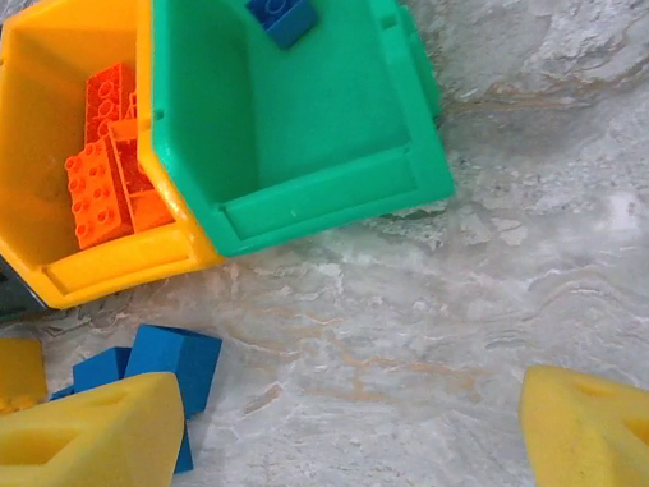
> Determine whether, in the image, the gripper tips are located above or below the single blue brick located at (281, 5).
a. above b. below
b
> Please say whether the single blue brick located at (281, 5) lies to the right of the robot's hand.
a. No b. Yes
a
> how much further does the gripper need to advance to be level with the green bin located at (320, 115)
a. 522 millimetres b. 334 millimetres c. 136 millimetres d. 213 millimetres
d
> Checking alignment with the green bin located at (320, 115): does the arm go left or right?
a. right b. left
b
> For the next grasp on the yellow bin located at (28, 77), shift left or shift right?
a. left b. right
a
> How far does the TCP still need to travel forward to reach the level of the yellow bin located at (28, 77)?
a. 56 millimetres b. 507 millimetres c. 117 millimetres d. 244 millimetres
d
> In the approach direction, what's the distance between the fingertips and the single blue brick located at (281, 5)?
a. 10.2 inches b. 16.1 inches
a
